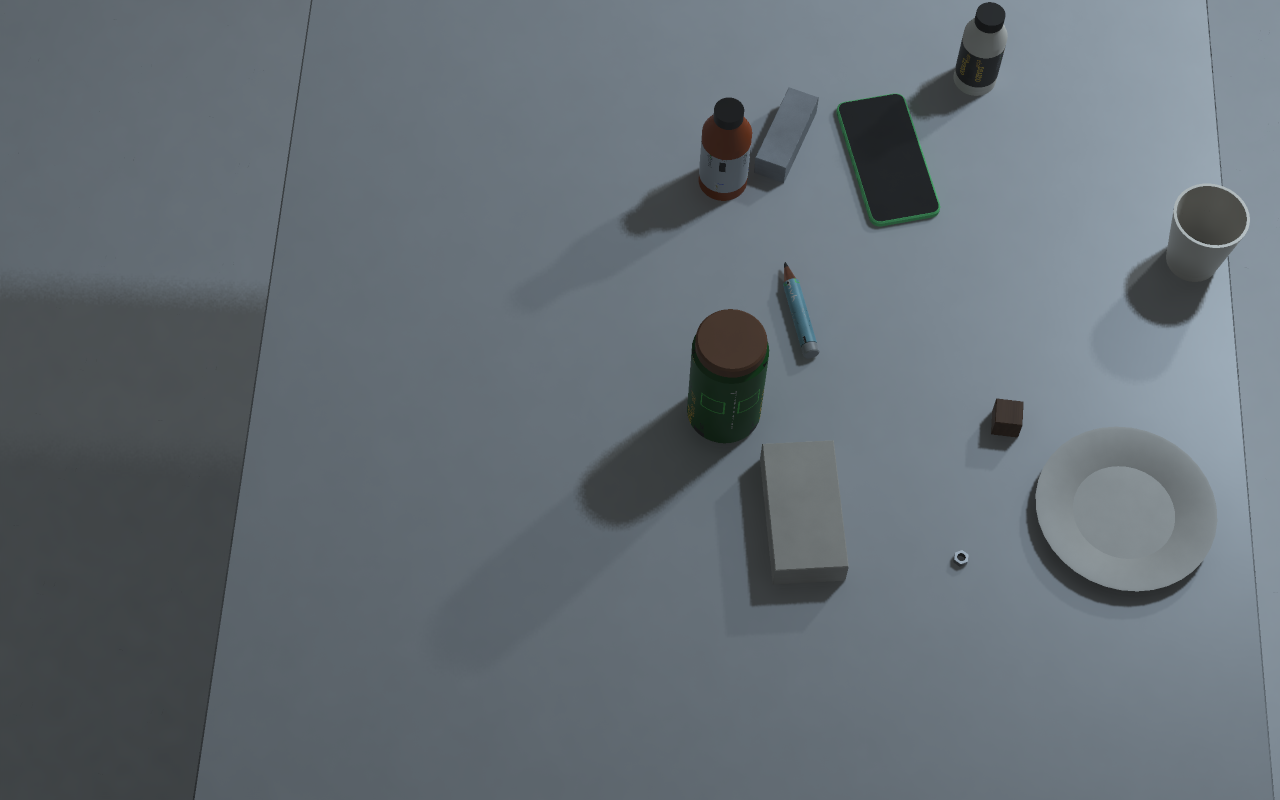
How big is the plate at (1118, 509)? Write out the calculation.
Actual size ≈ 17.3 cm
Edge pixels: (1036, 509), (1216, 509)
Size in the image = 1216 - 1036 = 180 px
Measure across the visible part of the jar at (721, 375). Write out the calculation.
Actual size ≈ 7.0 cm
Edge pixels: (690, 373), (765, 379)
Size in the image = √((765 - 690)² + (379 - 373)²) = 75 px
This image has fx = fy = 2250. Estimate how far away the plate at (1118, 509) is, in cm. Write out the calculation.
Depth = focal length × actual size / size in the image = 2250 × 17.3 / 180 = 216.2 cm
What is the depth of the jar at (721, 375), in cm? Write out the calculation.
Depth = focal length × actual size / size in the image = 2250 × 7.0 / 75 = 210.0 cm
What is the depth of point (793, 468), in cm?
214.4
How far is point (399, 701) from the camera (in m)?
2.064
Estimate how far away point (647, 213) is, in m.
2.315
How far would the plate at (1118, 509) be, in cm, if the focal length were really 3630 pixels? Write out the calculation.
Depth = focal length × actual size / size in the image = 3630 × 17.3 / 180 = 348.9 cm
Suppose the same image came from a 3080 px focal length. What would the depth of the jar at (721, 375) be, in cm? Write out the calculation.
Depth = focal length × actual size / size in the image = 3080 × 7.0 / 75 = 287.5 cm
